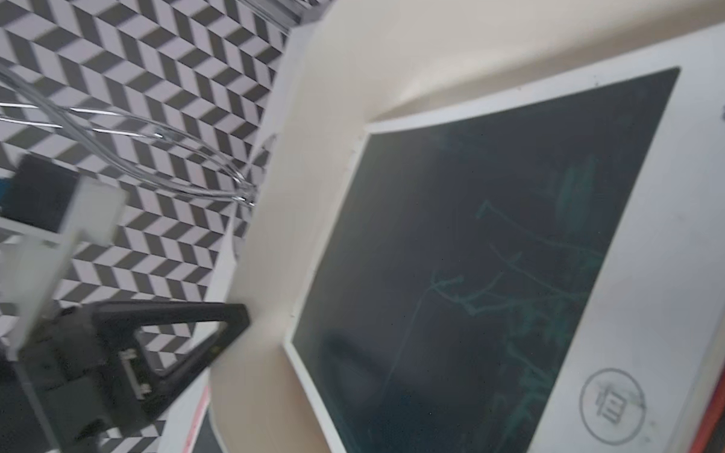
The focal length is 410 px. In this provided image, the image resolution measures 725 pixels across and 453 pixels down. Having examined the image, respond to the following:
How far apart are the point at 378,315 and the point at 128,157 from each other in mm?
498

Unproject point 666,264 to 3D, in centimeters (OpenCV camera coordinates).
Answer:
(6.7, 0.8, 8.6)

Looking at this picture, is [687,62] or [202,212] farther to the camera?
[202,212]

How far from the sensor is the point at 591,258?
10.3 cm

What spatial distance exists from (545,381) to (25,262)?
0.239 metres

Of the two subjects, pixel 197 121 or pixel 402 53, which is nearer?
pixel 402 53

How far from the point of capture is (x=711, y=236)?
0.080 metres

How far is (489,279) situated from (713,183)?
6.4 centimetres

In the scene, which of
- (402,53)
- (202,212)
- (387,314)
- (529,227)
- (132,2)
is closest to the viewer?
(529,227)

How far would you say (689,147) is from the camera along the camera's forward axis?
0.092m

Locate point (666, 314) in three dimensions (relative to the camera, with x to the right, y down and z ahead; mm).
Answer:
(64, 17, 82)

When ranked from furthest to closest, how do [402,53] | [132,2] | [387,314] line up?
1. [132,2]
2. [402,53]
3. [387,314]

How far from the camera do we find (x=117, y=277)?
0.567 meters

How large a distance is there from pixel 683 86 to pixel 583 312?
5.7 cm

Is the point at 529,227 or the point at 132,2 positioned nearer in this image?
the point at 529,227

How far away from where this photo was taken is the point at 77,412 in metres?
0.197

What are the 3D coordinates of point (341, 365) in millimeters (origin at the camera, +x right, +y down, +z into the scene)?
(-10, 65, 199)

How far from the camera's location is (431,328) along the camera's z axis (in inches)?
6.03

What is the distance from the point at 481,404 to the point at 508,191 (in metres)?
0.067

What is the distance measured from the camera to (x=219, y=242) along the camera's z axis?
2.058 feet

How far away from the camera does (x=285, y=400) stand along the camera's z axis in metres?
0.259

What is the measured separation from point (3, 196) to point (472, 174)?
0.223 m

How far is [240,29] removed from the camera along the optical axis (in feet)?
1.899
